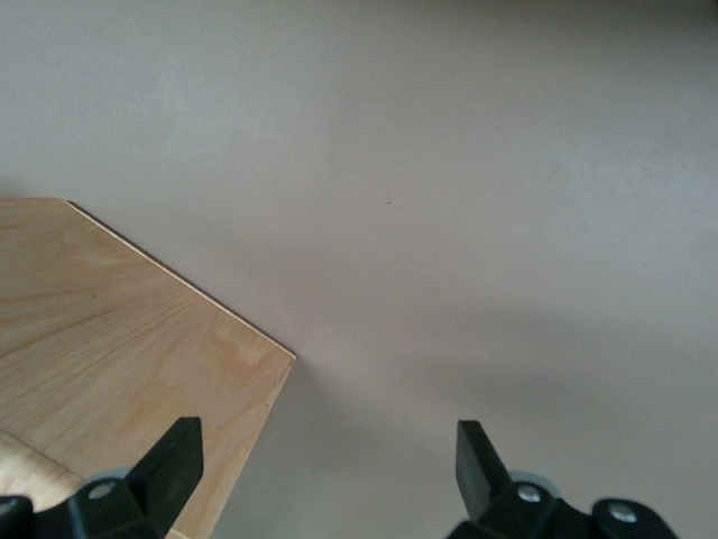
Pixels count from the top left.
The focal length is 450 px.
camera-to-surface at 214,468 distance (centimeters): 40
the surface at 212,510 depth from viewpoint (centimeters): 39
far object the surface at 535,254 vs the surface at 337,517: surface at 337,517
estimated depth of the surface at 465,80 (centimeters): 49
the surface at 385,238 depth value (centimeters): 54
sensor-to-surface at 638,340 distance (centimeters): 54
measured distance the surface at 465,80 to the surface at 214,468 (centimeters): 46
